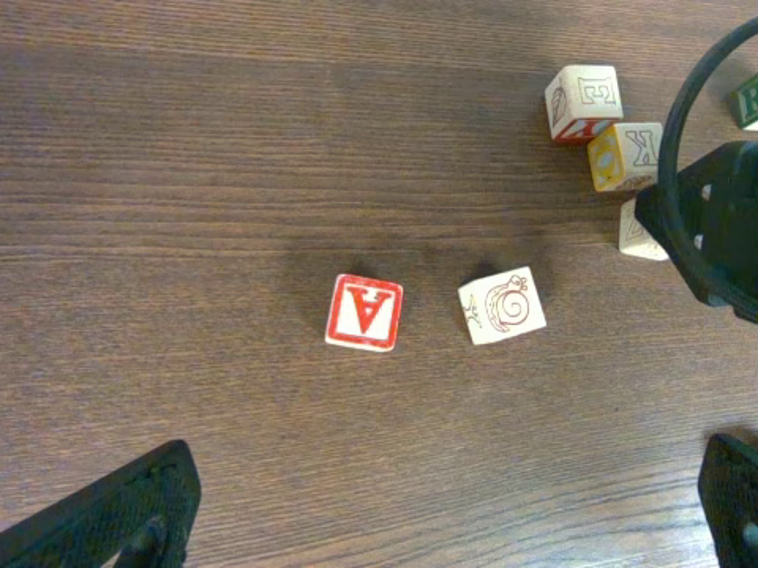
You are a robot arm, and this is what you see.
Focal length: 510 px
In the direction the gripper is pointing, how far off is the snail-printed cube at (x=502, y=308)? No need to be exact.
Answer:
14 cm
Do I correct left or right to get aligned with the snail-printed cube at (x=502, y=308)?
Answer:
Right
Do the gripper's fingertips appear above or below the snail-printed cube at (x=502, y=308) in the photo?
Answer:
Below
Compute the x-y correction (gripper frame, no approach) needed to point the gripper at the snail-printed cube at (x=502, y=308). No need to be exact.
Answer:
Right: 2 cm / down: 5 cm
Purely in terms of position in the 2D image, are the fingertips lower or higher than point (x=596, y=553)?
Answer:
Higher
